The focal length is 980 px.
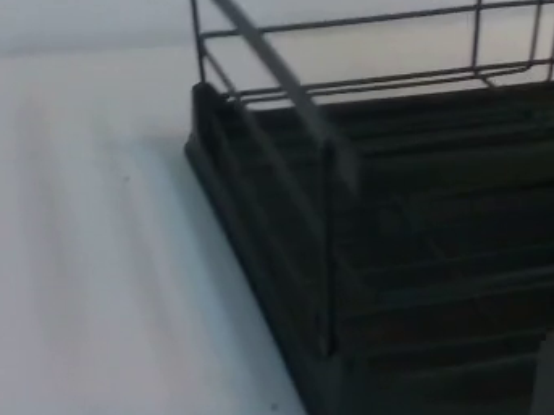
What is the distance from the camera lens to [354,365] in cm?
39.4

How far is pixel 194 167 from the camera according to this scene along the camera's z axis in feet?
1.98

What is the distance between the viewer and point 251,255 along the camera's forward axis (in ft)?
1.64

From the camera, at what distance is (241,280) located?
49.6cm
